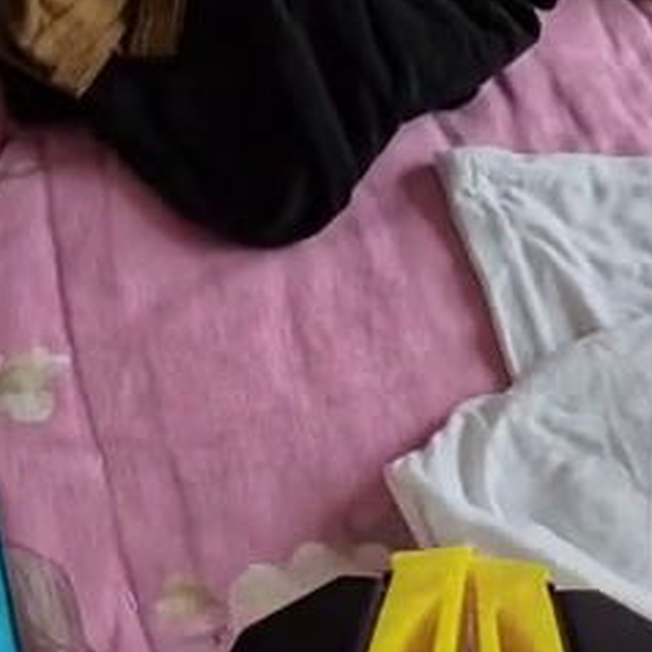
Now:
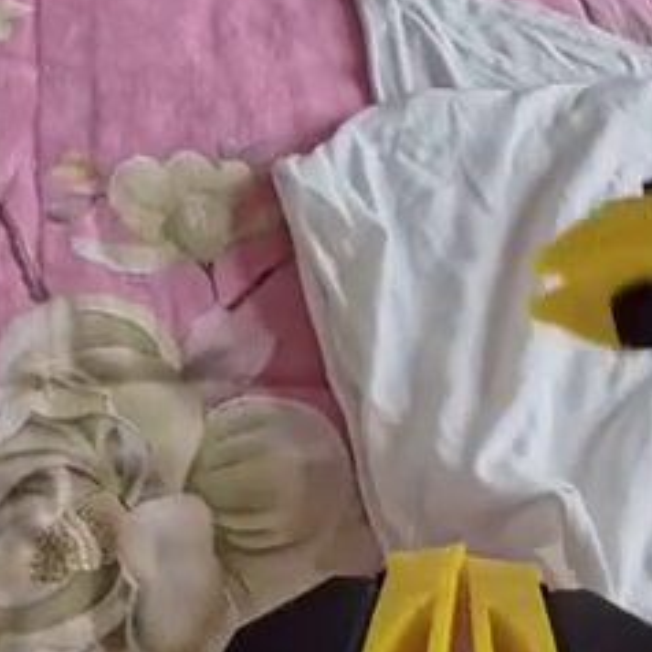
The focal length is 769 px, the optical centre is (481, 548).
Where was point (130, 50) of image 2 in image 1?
[204, 402]
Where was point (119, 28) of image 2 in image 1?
[182, 370]
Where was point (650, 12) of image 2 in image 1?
out of view
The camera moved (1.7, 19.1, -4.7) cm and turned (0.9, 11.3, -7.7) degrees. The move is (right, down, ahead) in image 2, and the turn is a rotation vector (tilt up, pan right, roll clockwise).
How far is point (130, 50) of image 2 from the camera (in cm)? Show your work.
In image 1: (204, 402)
Lens distortion: too large to triangulate
Estimated depth ≈ 34.3 cm
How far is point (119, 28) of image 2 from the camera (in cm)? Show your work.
In image 1: (182, 370)
Lens distortion: too large to triangulate
Estimated depth ≈ 34.2 cm
